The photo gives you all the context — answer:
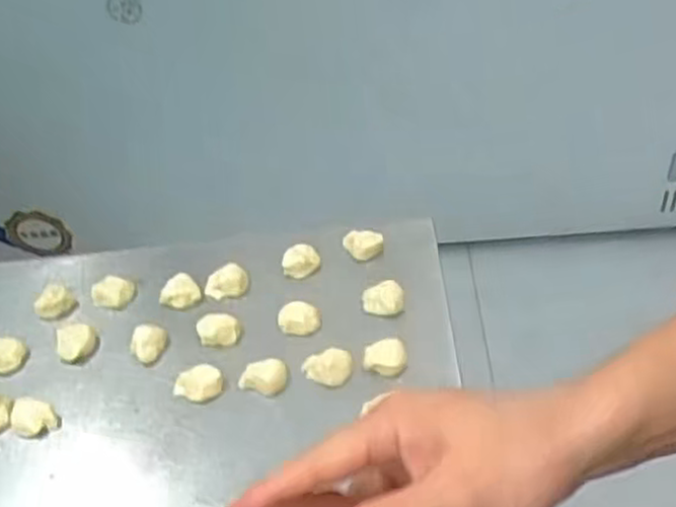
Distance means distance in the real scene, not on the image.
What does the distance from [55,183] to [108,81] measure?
31.7cm

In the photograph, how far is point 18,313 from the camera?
59.0 centimetres

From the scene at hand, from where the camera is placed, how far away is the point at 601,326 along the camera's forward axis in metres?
1.629

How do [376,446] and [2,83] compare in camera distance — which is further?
[2,83]

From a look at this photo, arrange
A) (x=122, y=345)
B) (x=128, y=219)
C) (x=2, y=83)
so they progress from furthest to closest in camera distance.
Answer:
1. (x=128, y=219)
2. (x=2, y=83)
3. (x=122, y=345)

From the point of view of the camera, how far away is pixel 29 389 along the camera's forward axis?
53.2cm

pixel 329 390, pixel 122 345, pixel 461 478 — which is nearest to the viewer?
pixel 461 478

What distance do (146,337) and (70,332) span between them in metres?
0.059

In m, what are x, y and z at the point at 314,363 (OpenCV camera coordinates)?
(-0.015, 0.073, 0.510)

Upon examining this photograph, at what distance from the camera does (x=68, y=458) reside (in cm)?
48.6

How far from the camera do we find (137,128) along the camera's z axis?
171.2 cm

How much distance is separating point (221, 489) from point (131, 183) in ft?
4.883

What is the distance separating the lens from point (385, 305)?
53.3 cm

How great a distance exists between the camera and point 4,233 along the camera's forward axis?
1727mm

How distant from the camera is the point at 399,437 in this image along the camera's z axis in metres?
0.335

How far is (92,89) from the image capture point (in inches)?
63.08

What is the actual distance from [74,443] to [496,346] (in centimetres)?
123.3

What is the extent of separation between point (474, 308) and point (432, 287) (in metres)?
1.096

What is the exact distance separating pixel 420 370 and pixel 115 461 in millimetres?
237

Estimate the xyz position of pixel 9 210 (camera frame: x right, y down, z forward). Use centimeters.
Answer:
(-71.6, -9.2, 174.2)

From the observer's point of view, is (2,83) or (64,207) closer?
(2,83)

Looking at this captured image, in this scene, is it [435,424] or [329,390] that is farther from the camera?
[329,390]

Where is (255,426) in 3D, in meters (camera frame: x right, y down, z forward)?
(-0.052, 0.110, 0.487)
